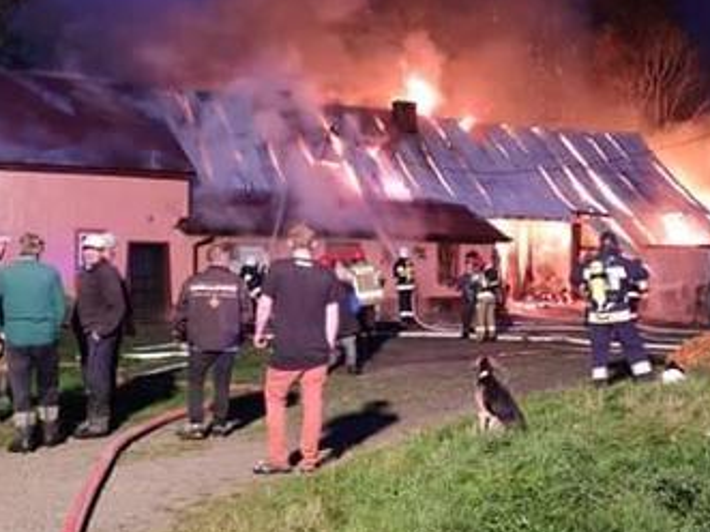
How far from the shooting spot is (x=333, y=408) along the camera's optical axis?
12.0m

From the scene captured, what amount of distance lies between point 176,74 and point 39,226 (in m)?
12.8

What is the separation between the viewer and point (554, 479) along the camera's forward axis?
20.5 ft

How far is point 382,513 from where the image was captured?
20.4 feet

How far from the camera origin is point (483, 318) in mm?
20396

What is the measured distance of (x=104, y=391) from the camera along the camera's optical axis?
34.4 ft

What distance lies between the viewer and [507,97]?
44.7 m

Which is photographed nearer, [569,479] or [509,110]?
[569,479]

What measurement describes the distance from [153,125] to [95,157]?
9.58 ft

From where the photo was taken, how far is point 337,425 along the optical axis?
11.0 meters

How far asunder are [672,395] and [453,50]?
3522cm

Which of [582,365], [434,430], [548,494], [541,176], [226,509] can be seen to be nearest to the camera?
[548,494]

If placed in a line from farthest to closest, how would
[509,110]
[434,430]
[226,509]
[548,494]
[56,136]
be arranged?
[509,110] → [56,136] → [434,430] → [226,509] → [548,494]

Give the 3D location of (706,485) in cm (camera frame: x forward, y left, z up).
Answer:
(625, -191, -119)

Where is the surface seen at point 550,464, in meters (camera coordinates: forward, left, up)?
(6.55, -1.10, -1.12)

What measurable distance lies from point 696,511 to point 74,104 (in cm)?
2495

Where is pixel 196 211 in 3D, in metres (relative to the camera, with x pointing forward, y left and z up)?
(27.04, 3.57, 1.24)

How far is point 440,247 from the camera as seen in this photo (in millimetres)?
29222

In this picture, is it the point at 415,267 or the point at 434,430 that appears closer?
the point at 434,430

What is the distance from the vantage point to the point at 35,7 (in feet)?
133

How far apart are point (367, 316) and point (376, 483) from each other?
11.0 metres

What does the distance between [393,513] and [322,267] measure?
9.43 feet

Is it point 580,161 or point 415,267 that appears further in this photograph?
point 580,161
